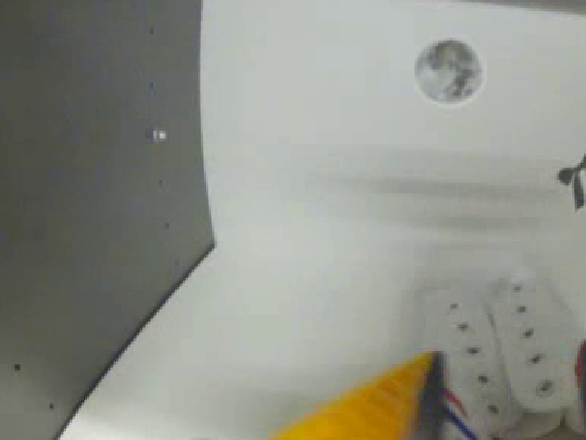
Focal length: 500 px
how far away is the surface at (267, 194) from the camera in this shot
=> About 34.8 centimetres
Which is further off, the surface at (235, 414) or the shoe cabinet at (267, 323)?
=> The shoe cabinet at (267, 323)
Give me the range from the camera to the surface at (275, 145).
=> About 32.6 centimetres
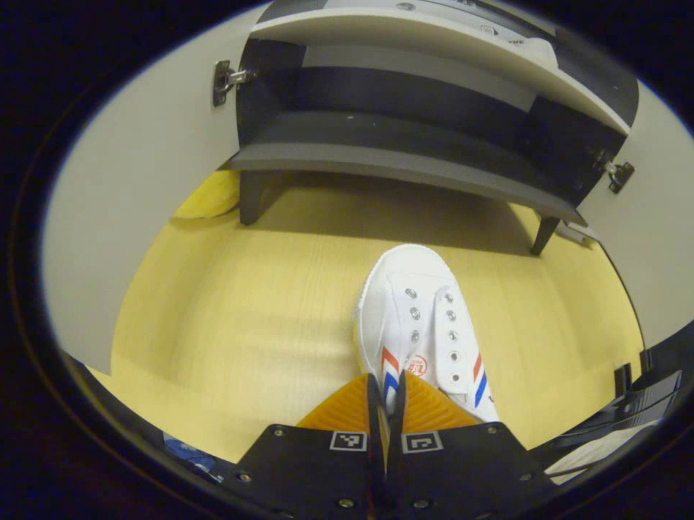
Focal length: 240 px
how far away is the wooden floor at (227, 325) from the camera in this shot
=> About 20.2 centimetres
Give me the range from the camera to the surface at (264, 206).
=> About 29.2 centimetres
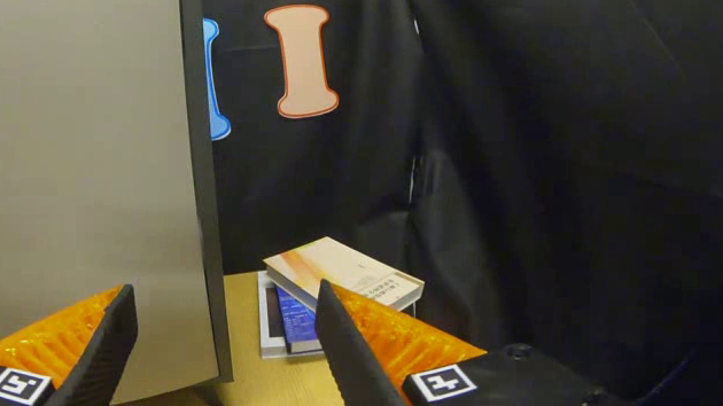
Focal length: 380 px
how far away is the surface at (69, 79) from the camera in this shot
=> About 15.0 centimetres
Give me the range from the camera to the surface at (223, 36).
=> About 63.5 centimetres
